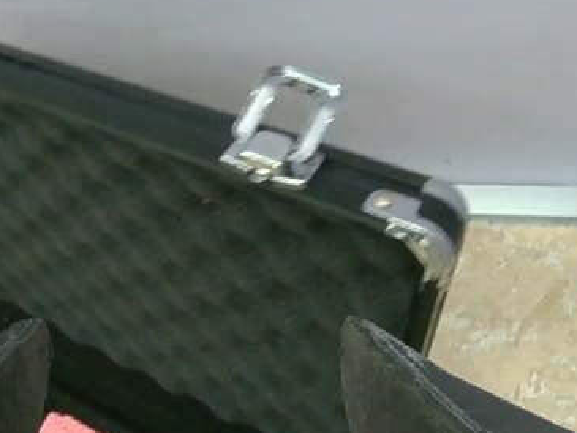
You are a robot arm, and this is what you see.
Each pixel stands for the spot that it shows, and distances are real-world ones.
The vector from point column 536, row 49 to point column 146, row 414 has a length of 28 centimeters.
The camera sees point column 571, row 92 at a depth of 38 centimeters.
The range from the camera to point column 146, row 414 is 38 centimeters.
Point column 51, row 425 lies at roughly 39 centimeters from the camera.
